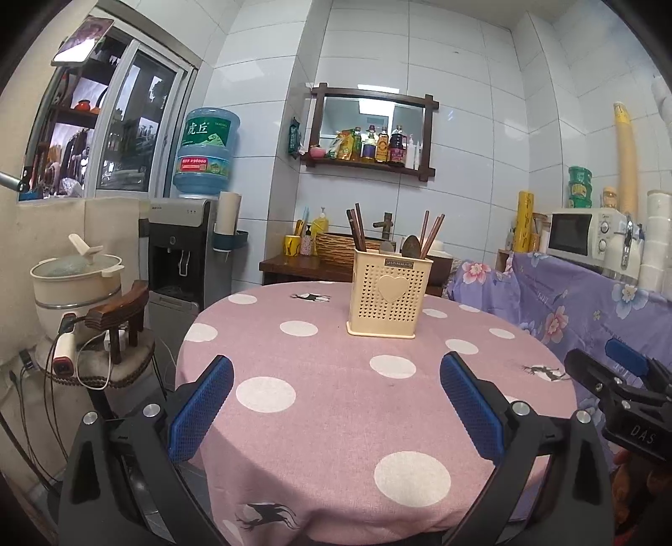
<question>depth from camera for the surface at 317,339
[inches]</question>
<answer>17.2 inches</answer>
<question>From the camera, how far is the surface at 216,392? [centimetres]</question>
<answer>9.0 centimetres</answer>
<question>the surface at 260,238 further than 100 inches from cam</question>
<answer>No</answer>
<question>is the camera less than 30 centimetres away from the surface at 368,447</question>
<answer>Yes</answer>
